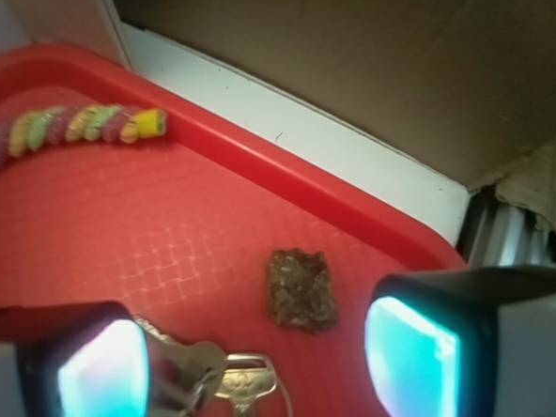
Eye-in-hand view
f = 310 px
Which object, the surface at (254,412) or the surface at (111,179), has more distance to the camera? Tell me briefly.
The surface at (111,179), I'd say.
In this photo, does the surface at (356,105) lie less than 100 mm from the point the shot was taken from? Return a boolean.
False
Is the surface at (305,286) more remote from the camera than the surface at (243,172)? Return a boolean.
False
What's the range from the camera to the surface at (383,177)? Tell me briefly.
Close to 178 mm.
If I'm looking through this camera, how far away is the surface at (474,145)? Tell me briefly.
Approximately 158 mm.
